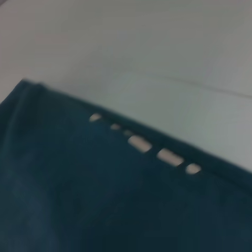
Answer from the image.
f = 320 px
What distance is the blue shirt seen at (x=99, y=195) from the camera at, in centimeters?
34.9

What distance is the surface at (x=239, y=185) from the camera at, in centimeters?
31.3

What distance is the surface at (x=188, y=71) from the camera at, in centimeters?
45.6

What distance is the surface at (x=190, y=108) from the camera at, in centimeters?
40.7

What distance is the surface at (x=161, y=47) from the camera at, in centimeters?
51.2

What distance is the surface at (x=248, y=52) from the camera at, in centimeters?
44.7

